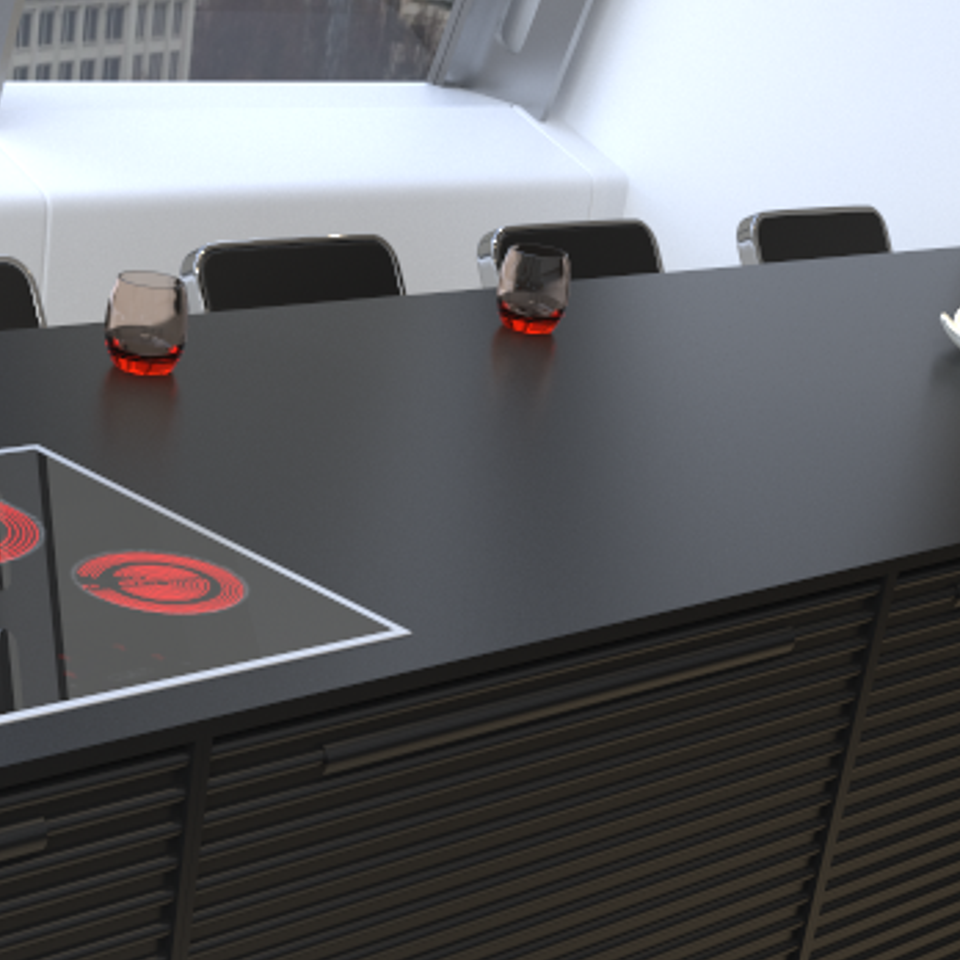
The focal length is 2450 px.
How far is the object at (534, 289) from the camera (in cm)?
327.5
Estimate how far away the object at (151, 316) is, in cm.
283.4
